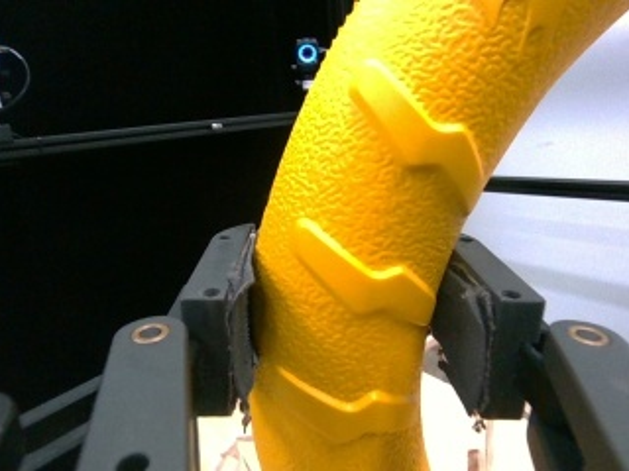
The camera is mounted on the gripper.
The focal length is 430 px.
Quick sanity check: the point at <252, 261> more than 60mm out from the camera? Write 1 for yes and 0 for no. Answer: 1
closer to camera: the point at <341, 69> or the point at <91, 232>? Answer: point at <341, 69>
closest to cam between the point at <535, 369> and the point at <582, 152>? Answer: point at <535, 369>
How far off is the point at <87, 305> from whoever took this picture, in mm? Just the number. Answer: 1123
